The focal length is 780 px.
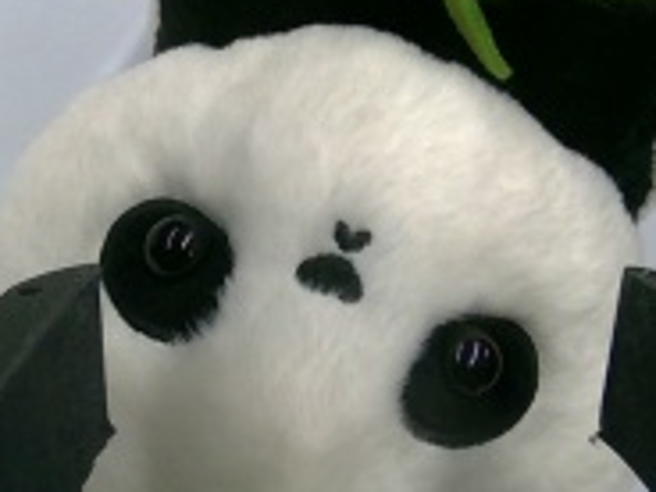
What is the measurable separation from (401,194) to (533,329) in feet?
0.10

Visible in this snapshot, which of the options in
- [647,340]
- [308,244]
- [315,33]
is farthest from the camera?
[315,33]

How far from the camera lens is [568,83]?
15.2 cm

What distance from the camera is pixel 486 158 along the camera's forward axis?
0.12 metres

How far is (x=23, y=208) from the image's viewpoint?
0.14 metres

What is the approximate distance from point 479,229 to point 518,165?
0.50 inches

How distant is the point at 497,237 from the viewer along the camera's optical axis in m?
0.12

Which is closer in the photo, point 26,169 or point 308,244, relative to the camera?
point 308,244

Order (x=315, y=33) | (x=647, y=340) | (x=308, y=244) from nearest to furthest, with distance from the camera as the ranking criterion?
1. (x=647, y=340)
2. (x=308, y=244)
3. (x=315, y=33)

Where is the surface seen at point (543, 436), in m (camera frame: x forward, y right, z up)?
(0.128, 0.035, -0.031)

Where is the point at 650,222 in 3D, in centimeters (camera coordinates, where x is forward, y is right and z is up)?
(27.1, 11.0, 0.8)

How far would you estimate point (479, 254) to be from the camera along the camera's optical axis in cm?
11.8

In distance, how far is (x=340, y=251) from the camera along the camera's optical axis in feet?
0.38

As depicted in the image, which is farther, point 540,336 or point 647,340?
point 540,336

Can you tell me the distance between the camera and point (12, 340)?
7.7 cm

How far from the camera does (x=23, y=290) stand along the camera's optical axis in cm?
9.0

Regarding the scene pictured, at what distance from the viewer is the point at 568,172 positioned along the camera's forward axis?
5.04 inches

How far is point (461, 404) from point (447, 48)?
0.07 meters

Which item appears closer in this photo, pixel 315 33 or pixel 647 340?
pixel 647 340

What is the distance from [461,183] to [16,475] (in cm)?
7.3

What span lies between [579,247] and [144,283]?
0.07 metres

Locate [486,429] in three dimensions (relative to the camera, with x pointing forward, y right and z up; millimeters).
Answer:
(123, 25, -29)

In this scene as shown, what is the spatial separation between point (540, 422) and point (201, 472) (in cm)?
5.5
